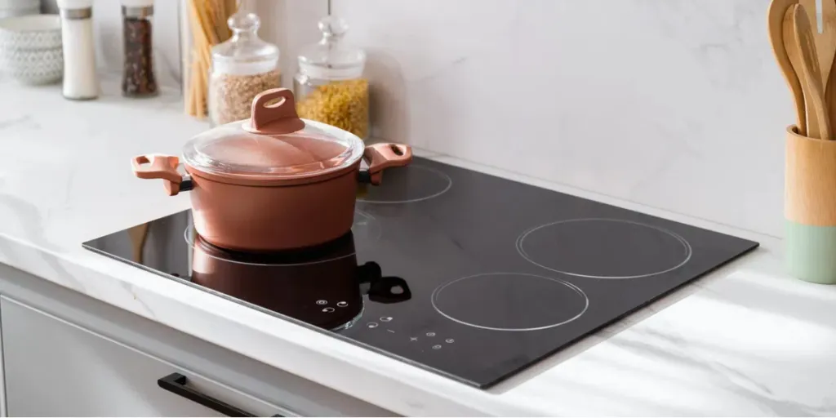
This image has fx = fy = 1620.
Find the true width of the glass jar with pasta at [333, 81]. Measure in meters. 0.10 metres
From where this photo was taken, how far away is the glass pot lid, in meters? 1.85 metres
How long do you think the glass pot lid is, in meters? 0.20 metres
